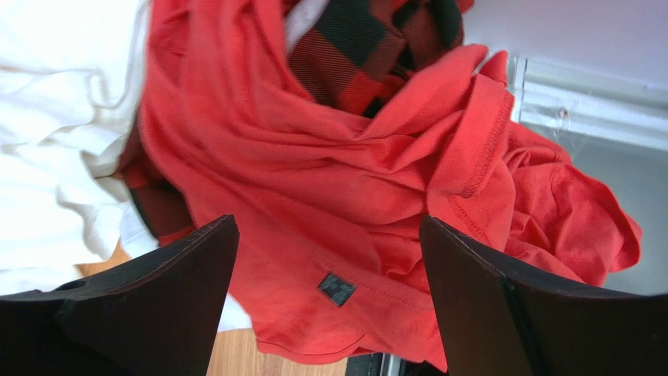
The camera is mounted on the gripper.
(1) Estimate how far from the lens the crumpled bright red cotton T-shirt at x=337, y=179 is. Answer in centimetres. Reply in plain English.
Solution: Seen from the camera, the crumpled bright red cotton T-shirt at x=337, y=179 lies at a depth of 17.6 cm.
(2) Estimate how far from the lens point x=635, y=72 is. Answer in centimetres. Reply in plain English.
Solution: Seen from the camera, point x=635, y=72 lies at a depth of 32.2 cm.
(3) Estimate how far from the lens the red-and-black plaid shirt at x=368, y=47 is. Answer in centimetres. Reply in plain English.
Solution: Seen from the camera, the red-and-black plaid shirt at x=368, y=47 lies at a depth of 15.1 cm.
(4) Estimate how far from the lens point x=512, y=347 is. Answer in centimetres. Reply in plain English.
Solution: Seen from the camera, point x=512, y=347 lies at a depth of 7.4 cm.
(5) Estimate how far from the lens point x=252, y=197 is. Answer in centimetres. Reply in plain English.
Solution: Seen from the camera, point x=252, y=197 lies at a depth of 18.5 cm.
